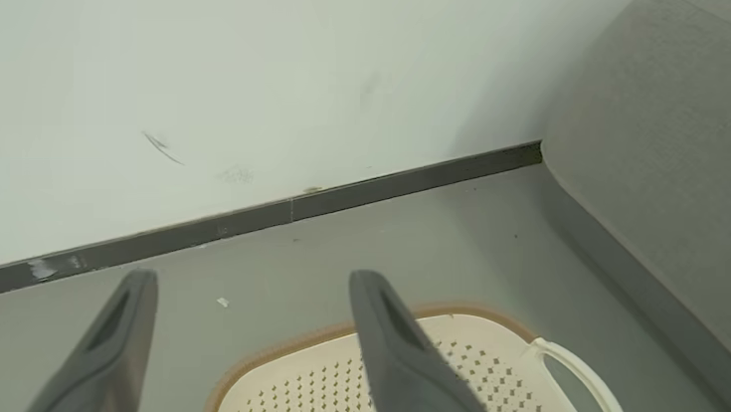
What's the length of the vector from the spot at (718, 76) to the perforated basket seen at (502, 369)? 0.303 metres
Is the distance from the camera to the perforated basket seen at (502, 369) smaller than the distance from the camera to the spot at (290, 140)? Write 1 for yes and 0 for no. 1
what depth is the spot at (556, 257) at 0.703 metres
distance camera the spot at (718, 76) 0.463 metres
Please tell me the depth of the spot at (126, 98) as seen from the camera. 0.483 metres
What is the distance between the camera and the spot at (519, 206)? 0.771 metres
